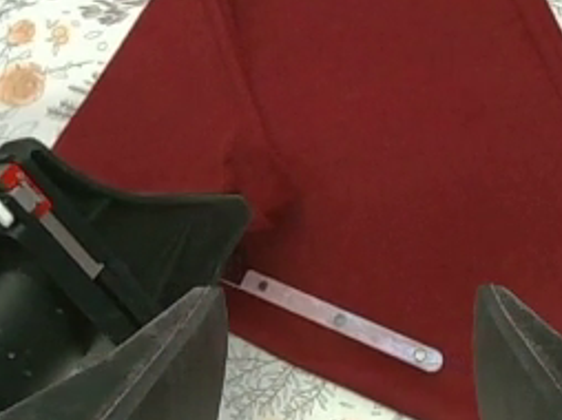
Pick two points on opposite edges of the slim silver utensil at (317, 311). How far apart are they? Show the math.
Real size ≈ 11.7 cm
Endpoints: (242, 278), (441, 365)
Size in pixels = √((441 − 242)² + (365 − 278)²) = 217 px
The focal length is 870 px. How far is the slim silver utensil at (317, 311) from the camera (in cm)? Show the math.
Depth = focal length × real size / size in pixels = 870 × 11.7 / 217 = 46.9 cm
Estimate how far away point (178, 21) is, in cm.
54.3
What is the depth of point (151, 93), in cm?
52.6
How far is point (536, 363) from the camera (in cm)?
10.6
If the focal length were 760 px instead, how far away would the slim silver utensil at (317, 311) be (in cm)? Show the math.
Depth = focal length × real size / size in pixels = 760 × 11.7 / 217 = 41.0 cm
